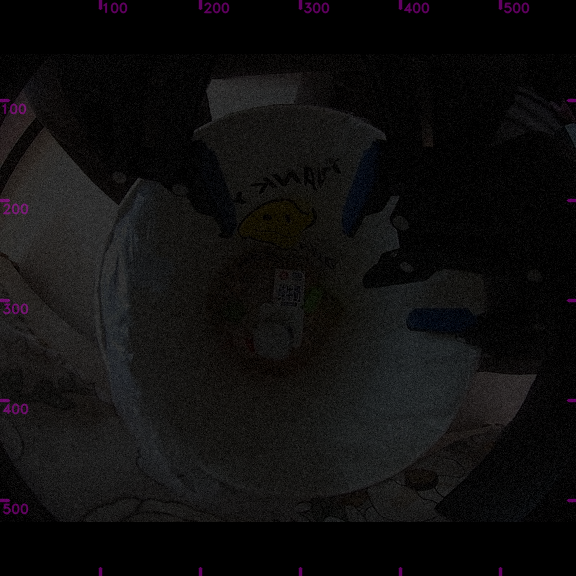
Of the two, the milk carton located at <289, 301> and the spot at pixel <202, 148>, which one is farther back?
The milk carton located at <289, 301>
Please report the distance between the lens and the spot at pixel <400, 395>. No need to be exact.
154 millimeters
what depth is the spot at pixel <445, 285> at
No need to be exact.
159 millimeters
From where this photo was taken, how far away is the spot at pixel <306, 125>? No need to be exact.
134 millimeters
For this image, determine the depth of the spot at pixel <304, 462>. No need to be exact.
101 millimeters
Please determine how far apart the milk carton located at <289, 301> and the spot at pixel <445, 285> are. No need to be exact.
226 millimeters
